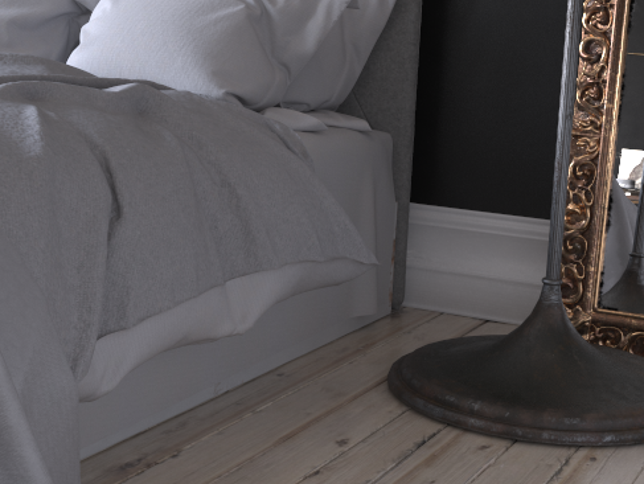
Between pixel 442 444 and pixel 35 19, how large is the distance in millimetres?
1861

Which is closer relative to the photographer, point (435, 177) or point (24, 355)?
point (24, 355)

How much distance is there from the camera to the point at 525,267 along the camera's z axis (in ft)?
11.6

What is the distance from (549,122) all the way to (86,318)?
6.12ft

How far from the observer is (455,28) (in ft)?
11.6

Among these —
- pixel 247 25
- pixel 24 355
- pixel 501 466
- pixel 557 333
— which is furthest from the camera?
pixel 247 25

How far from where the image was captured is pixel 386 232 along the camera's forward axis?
348cm

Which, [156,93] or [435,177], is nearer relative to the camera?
[156,93]

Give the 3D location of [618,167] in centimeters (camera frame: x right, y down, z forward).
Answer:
(82, -21, 321)

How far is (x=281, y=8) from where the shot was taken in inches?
125

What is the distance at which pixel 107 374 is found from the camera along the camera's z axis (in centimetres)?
212

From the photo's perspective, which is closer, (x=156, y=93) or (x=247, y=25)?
(x=156, y=93)

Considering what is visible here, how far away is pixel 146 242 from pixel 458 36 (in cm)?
166

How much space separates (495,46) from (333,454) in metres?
1.57

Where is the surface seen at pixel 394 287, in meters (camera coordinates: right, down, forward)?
(0.22, 0.14, 3.61)

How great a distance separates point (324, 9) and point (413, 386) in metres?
1.10

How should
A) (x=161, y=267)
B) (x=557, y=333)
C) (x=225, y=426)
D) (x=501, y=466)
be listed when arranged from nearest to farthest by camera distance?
(x=161, y=267) → (x=501, y=466) → (x=225, y=426) → (x=557, y=333)

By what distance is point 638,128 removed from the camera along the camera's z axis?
10.4 ft

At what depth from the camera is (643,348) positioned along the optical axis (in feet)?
10.5

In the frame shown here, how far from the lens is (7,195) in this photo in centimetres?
196

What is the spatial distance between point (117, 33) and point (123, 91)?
671 mm

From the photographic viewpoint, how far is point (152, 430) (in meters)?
2.51

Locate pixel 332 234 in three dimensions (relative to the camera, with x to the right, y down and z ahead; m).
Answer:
(0.03, -0.02, 2.73)
